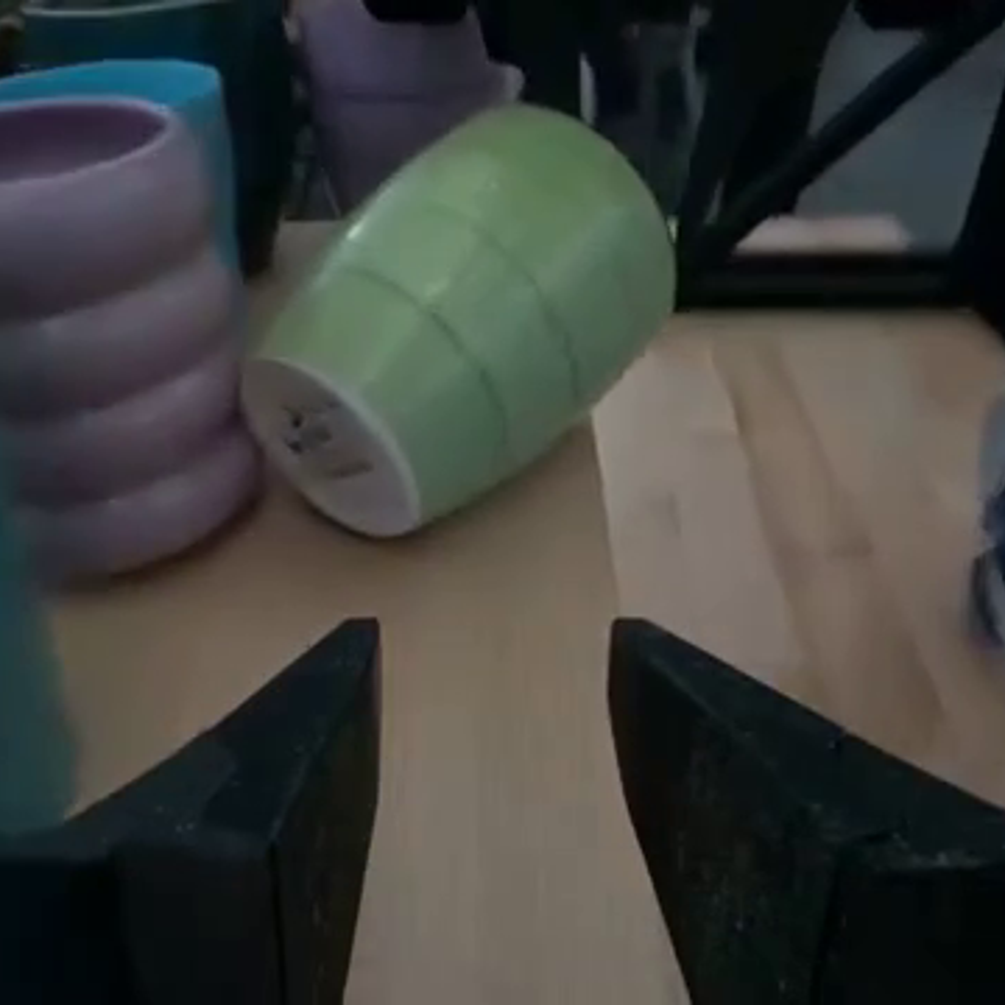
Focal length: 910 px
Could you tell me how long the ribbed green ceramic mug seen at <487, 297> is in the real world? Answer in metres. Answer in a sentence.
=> The real-world length of the ribbed green ceramic mug seen at <487, 297> comes to approximately 0.123 metres.
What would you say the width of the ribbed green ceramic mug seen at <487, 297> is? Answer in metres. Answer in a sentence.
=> The ribbed green ceramic mug seen at <487, 297> measures 0.077 metres across.
